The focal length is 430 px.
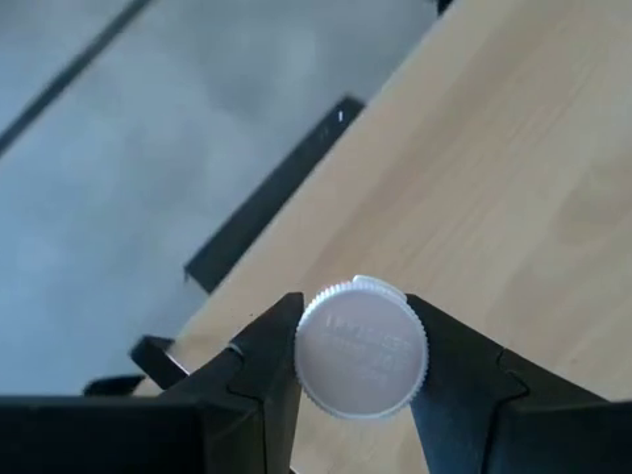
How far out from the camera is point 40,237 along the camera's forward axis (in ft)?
4.590

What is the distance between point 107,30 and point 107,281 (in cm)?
94.7

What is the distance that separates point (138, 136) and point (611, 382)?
59.45 inches

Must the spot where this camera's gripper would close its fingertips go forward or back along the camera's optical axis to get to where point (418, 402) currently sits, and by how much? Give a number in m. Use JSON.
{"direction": "back", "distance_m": 0.019}

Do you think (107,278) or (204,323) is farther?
(107,278)

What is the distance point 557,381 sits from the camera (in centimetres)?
6.4

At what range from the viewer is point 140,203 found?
1.380 meters

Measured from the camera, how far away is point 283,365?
0.230 ft

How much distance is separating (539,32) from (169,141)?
1.348 metres

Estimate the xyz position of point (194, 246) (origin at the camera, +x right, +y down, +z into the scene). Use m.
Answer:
(-0.375, 0.031, 1.316)

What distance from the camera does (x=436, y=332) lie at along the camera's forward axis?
0.270 feet

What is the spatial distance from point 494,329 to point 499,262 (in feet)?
0.107

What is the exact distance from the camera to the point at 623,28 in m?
0.235

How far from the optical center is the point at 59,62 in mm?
1570

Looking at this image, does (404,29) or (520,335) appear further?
(404,29)

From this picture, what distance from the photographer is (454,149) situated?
0.742ft

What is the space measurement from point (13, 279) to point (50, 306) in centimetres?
17.0

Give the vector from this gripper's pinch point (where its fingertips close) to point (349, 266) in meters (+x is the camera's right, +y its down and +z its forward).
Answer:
(0.006, -0.005, 0.106)

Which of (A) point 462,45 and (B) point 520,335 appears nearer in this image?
(B) point 520,335

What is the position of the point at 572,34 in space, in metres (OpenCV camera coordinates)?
(0.144, -0.114, 0.237)

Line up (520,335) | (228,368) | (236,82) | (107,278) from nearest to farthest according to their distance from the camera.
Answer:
(228,368)
(520,335)
(107,278)
(236,82)

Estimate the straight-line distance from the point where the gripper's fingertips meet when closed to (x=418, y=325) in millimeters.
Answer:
31

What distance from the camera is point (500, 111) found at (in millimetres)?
230

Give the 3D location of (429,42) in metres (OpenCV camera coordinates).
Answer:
(0.066, -0.112, 0.246)

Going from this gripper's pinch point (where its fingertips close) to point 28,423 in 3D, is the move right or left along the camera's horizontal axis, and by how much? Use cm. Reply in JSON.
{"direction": "left", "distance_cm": 3.4}

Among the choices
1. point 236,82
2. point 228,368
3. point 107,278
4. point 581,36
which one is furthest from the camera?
point 236,82

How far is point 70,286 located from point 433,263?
4.638 feet
